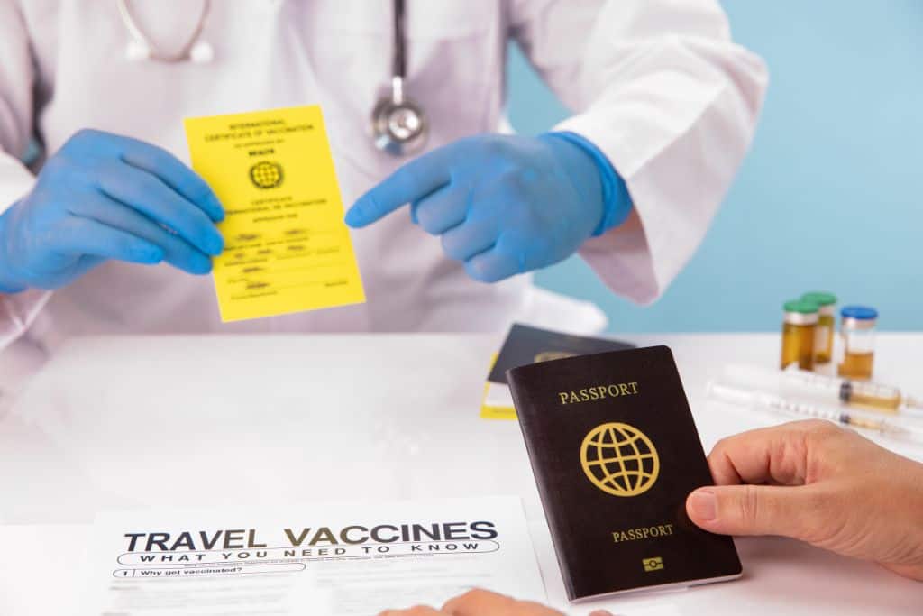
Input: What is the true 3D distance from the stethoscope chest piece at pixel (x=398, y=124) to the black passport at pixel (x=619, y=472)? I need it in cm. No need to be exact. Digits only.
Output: 41
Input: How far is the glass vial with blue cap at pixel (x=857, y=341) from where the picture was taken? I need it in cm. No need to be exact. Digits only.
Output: 105
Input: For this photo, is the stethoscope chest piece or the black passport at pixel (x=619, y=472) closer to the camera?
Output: black passport
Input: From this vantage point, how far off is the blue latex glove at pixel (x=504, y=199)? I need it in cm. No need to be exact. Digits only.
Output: 101
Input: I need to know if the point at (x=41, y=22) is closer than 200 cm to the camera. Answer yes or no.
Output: yes
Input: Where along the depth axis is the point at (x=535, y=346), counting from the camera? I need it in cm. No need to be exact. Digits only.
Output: 107
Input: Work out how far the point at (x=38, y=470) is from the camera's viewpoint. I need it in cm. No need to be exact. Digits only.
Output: 93
